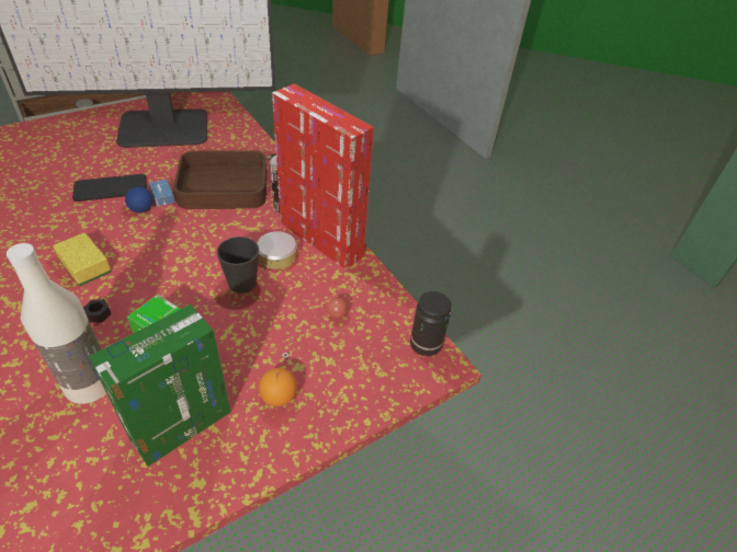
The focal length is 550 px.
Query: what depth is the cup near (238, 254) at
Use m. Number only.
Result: 1.10
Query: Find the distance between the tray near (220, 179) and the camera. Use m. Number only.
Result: 1.35
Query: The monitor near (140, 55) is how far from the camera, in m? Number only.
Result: 1.34
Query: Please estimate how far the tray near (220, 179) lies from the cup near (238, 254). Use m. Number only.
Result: 0.33
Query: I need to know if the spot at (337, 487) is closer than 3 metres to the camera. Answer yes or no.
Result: yes
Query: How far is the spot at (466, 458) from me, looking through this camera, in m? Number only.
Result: 1.79
